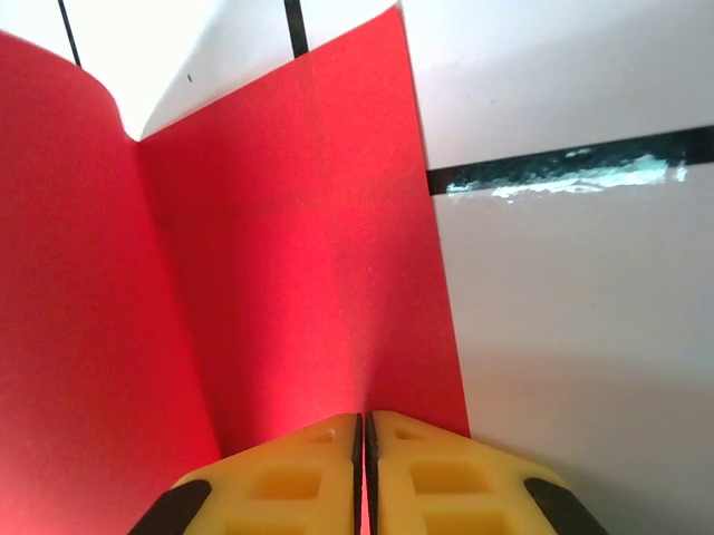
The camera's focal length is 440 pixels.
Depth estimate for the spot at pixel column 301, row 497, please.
It's roughly 0.069 m from the lens.
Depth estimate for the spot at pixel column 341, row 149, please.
It's roughly 0.079 m from the lens.
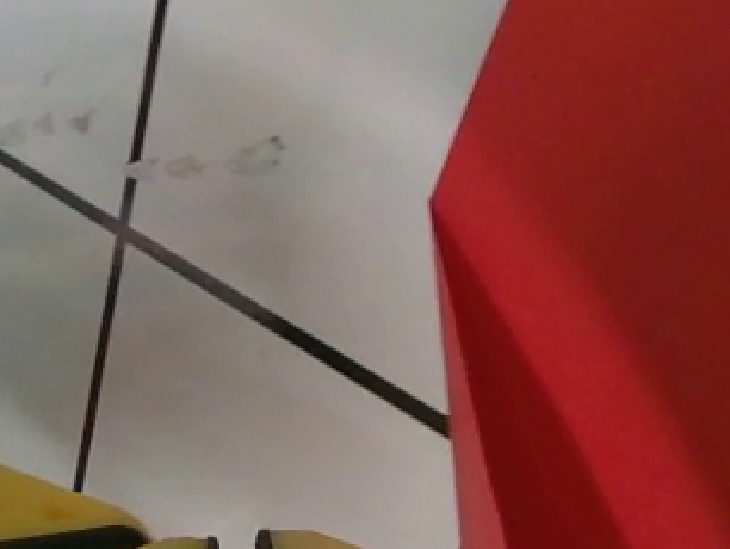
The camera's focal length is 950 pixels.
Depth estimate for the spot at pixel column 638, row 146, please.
It's roughly 0.128 m from the lens.
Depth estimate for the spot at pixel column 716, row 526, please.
It's roughly 0.126 m from the lens.
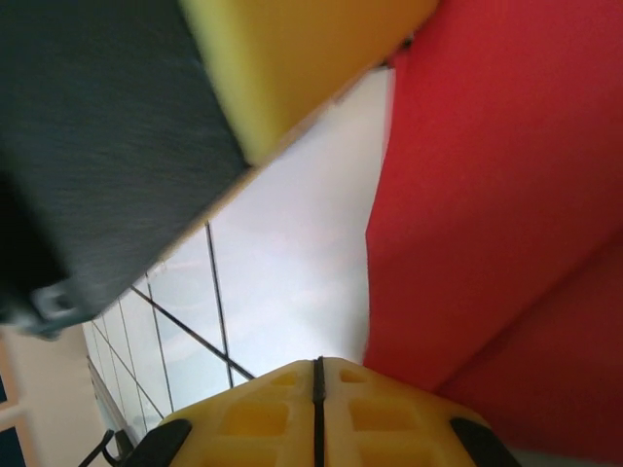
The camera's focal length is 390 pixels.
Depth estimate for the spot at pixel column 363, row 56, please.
It's roughly 0.047 m from the lens.
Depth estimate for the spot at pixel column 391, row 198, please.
It's roughly 0.076 m from the lens.
